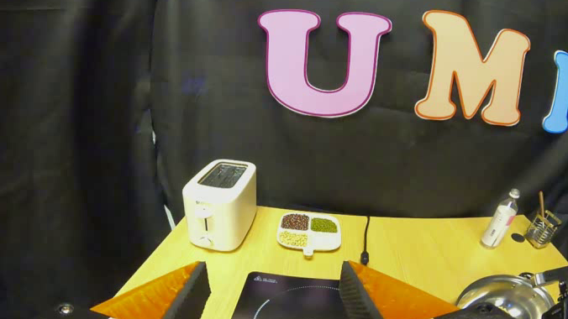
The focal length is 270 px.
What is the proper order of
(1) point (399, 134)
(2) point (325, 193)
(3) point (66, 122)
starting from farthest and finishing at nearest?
1. (2) point (325, 193)
2. (1) point (399, 134)
3. (3) point (66, 122)

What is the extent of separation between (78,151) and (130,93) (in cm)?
23.1

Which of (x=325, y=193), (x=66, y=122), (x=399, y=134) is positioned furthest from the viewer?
(x=325, y=193)

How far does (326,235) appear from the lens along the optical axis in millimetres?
606

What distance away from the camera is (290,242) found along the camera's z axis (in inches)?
22.83

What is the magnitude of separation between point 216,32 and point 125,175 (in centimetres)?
50.1

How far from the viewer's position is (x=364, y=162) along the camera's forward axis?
0.648 m

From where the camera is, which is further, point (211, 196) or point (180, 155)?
point (180, 155)

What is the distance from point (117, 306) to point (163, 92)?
69.4 centimetres

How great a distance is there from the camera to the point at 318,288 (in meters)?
0.403

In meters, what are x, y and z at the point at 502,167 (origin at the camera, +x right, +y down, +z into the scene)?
(0.631, 0.034, 0.584)

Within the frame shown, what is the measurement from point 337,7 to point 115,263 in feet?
3.194

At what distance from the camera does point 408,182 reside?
649 mm

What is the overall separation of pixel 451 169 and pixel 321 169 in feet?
1.165

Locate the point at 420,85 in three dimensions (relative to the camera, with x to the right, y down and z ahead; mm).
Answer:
(320, -193, 547)

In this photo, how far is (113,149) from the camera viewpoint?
0.595 m

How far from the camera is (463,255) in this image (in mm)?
514

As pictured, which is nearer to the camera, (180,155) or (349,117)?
(349,117)

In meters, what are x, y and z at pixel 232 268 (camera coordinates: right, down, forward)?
(-0.102, 0.250, 0.496)

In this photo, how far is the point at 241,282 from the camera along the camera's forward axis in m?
0.457

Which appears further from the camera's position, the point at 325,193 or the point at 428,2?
the point at 325,193

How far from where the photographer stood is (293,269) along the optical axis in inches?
19.96

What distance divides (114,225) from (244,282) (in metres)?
0.452
